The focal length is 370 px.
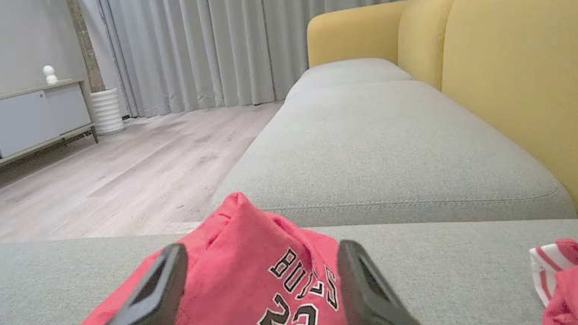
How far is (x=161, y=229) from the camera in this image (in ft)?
4.25

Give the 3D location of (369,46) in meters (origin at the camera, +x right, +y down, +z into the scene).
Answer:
(0.525, -0.757, 2.667)

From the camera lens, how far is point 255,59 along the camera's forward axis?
3.68 m

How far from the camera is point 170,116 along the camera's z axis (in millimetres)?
3759

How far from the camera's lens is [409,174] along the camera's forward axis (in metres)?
0.58

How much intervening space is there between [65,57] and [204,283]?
11.942 ft

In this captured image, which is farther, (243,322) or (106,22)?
(106,22)

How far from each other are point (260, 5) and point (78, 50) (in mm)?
1663

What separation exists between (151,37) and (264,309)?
158.32 inches

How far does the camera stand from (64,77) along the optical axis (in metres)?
3.10

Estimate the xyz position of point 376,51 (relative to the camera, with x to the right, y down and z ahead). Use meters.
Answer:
(0.574, -0.721, 2.661)

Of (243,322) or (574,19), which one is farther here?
(574,19)

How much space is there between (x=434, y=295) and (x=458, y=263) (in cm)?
5.5

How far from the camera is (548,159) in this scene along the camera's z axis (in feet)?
2.13

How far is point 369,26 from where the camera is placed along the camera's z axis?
8.622 ft

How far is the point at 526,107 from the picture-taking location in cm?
75.2

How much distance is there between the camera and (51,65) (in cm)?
298.2

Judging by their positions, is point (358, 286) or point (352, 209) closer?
point (358, 286)

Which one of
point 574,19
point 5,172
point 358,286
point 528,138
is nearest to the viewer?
point 358,286

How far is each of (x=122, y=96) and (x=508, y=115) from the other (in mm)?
3849

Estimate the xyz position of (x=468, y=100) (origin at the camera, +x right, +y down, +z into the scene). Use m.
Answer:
(0.507, -0.170, 1.133)

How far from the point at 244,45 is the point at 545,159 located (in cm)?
329.4

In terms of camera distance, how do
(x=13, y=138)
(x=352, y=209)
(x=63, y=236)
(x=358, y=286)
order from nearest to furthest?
(x=358, y=286)
(x=352, y=209)
(x=63, y=236)
(x=13, y=138)
